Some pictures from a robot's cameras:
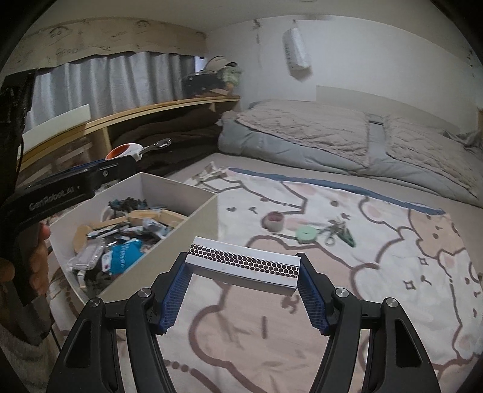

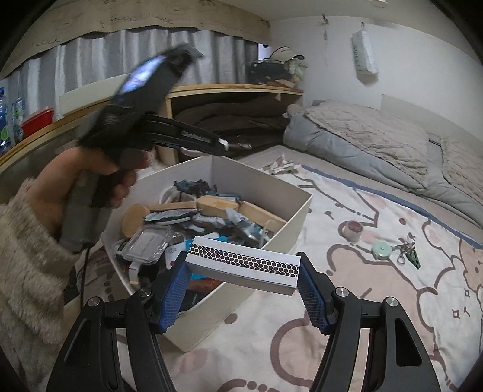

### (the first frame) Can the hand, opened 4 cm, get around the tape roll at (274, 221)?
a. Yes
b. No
b. No

